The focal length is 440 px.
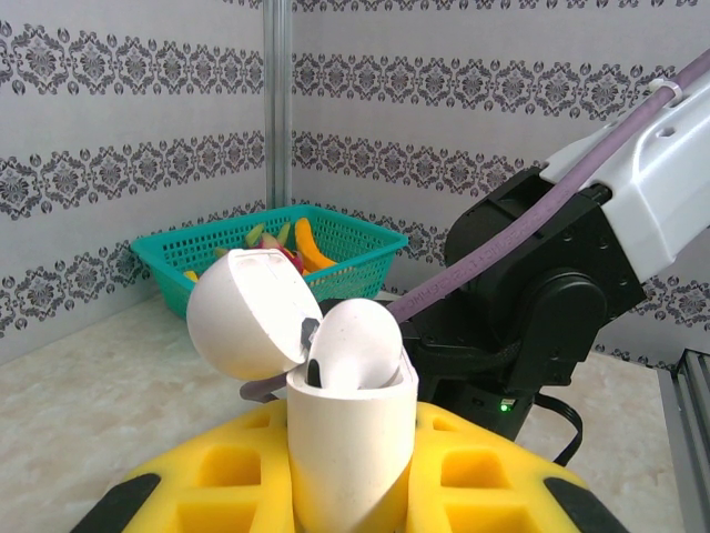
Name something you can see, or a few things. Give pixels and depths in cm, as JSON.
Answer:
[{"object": "seated earbud", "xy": [356, 344], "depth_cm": 6.8}, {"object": "white charging case", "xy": [351, 443], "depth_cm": 6.1}]

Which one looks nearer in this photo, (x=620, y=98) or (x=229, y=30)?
(x=620, y=98)

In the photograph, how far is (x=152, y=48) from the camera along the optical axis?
1.944 feet

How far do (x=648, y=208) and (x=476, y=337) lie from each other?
9.0 centimetres

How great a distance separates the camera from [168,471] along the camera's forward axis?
0.204 feet

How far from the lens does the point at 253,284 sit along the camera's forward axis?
2.57 inches

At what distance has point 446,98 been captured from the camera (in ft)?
2.22

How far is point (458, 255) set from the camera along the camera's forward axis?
227 millimetres

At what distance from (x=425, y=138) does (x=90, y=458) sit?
621mm

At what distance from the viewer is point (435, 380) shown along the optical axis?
0.21m

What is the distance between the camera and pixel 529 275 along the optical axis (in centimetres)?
18.3

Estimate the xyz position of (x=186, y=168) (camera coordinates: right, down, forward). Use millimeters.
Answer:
(-255, -162, 692)

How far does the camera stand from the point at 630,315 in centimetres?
64.7

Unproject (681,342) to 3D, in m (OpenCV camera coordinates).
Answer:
(0.483, 0.105, 0.624)

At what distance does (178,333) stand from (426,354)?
486 mm

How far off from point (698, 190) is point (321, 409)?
0.656 ft

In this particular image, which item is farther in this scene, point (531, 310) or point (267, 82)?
point (267, 82)

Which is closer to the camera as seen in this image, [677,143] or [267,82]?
[677,143]
